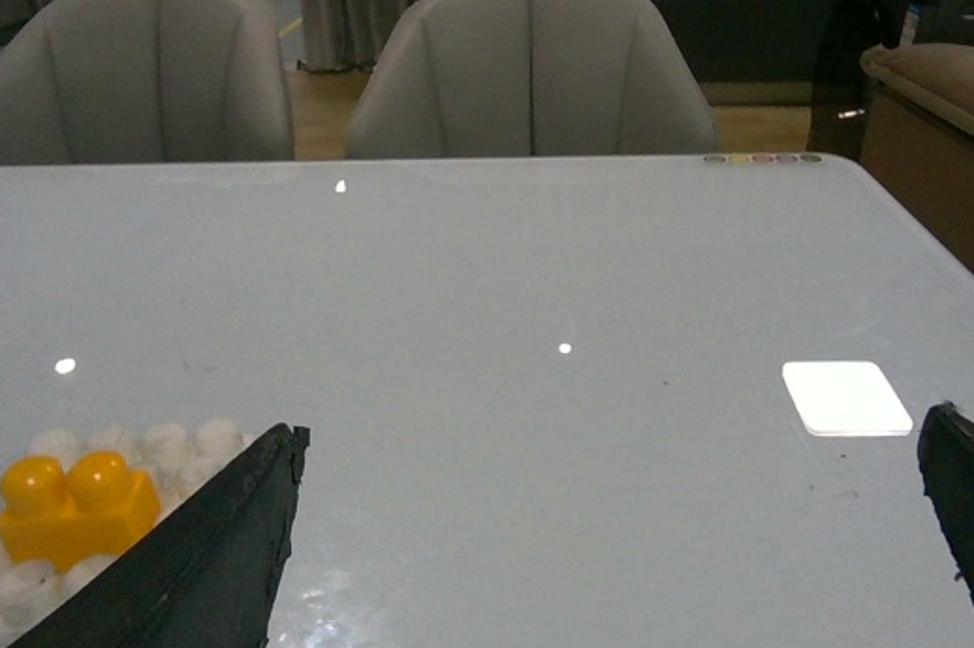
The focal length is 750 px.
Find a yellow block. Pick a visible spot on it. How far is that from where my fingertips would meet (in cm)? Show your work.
Where the fingertips would meet: at (576, 432), depth ≈ 10.0 cm
Yellow block: at (74, 508), depth ≈ 36.5 cm
Forward = object depth - fingertip depth = 36.5 - 10.0 = 26.5 cm
Right of the fingertips ≈ -22.6 cm
Down from the fingertips ≈ 9.8 cm
Total distance = √(forward² + right² + down²) = √(26.5² + (-22.6)² + 9.8²) = 36.2 cm
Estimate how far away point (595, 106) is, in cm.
98.2
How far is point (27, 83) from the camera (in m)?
1.02
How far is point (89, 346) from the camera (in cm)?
58.1
